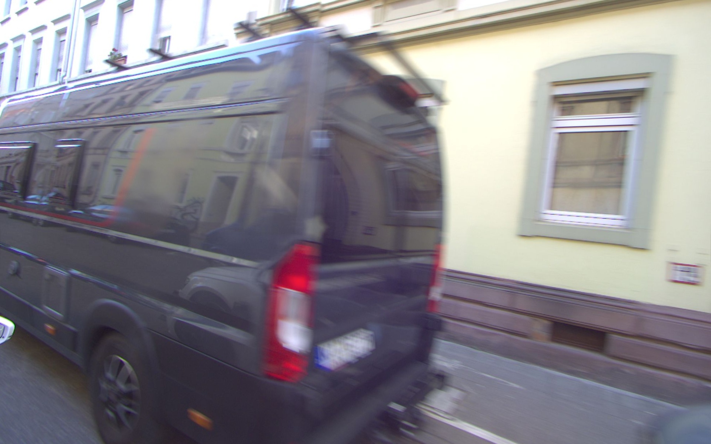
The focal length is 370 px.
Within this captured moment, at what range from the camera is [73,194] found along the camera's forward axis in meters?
2.63

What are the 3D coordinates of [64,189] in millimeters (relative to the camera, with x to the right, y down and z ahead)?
(-2188, -303, 2736)

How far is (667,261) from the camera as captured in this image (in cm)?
404

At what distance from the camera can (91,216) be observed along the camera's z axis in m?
2.45

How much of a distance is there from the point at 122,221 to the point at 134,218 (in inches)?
7.5

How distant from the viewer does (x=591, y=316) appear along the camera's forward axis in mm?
4240

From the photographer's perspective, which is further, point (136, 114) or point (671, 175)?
point (671, 175)

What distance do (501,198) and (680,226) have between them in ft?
6.25

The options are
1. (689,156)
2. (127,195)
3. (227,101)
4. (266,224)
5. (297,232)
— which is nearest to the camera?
(297,232)

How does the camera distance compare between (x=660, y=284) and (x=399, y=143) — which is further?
(x=660, y=284)

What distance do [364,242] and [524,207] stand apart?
3539 millimetres

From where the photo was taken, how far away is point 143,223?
2.15 metres

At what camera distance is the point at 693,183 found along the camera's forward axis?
3976mm

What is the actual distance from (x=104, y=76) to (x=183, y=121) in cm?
115

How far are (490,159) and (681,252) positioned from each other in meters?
2.34

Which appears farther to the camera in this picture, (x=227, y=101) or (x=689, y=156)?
(x=689, y=156)

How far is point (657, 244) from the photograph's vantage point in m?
4.09

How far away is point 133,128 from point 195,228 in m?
0.92

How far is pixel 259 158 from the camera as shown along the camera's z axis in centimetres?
168

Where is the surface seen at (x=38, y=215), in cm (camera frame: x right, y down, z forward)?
(-253, -13, 290)

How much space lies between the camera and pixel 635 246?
417 centimetres

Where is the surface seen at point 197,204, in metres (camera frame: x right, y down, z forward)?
(-0.80, -0.13, 1.84)

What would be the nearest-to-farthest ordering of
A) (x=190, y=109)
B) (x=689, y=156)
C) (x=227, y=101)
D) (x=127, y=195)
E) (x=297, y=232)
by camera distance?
(x=297, y=232)
(x=227, y=101)
(x=190, y=109)
(x=127, y=195)
(x=689, y=156)
